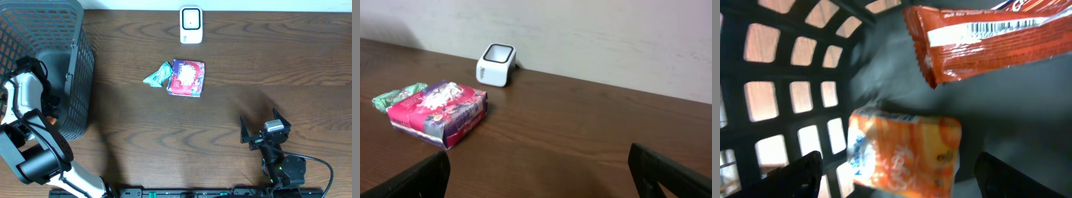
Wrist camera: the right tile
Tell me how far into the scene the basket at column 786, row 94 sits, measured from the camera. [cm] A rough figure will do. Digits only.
10
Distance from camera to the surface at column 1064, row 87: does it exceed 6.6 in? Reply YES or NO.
NO
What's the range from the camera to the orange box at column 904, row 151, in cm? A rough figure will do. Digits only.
11
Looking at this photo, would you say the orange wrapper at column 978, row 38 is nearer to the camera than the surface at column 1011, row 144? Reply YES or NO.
YES
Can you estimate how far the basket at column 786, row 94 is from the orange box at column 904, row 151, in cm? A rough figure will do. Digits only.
8
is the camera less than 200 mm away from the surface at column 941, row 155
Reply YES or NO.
YES
